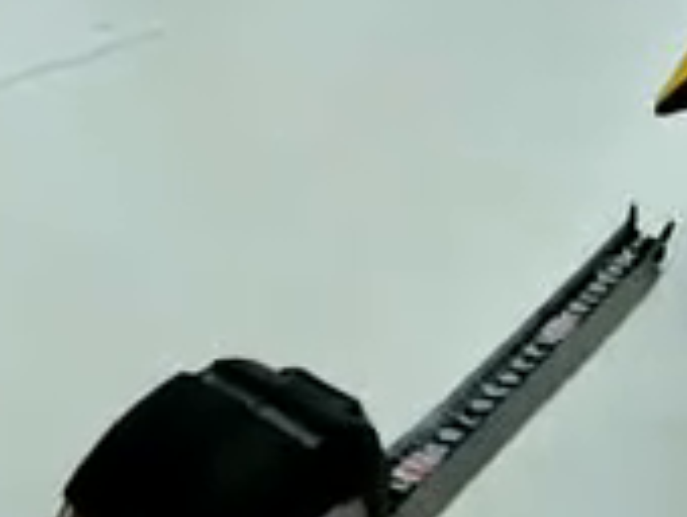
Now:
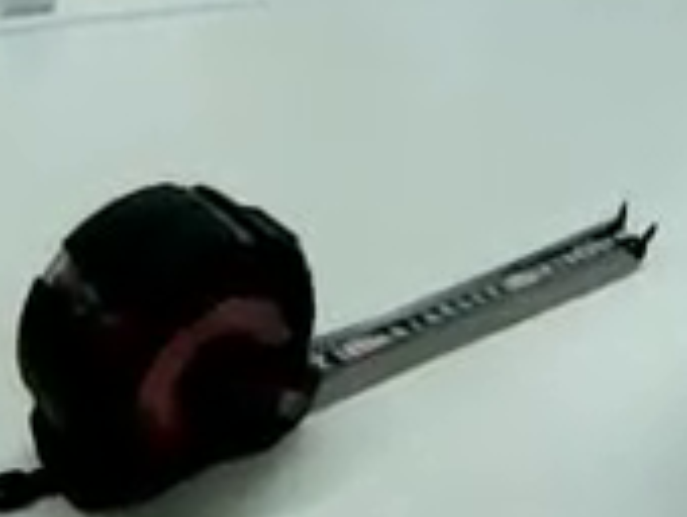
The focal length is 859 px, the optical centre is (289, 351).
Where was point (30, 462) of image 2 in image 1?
out of view
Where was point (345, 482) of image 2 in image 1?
out of view
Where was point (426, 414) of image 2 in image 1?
out of view
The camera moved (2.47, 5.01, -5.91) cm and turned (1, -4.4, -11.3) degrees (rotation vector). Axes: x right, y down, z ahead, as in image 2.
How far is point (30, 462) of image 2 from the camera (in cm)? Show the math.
Match in image 1: out of view, so can't triangulate
Estimated depth ≈ 25.8 cm
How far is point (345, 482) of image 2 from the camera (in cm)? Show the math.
Match in image 1: out of view, so can't triangulate
Estimated depth ≈ 27.6 cm
